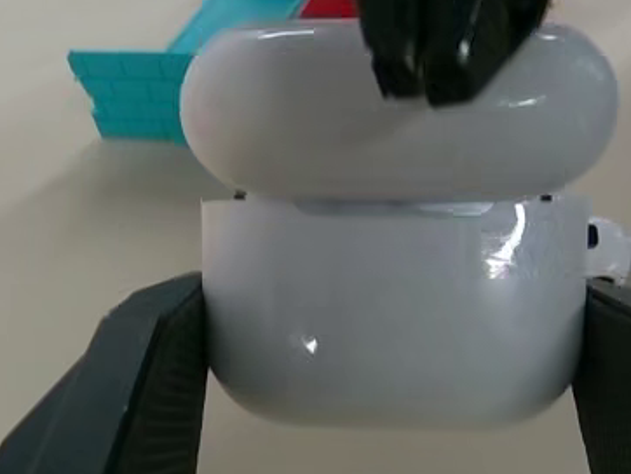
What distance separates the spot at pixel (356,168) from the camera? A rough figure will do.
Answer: 0.08 m.
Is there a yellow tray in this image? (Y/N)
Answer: N.
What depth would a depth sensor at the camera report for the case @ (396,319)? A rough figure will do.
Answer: 0.08 m.
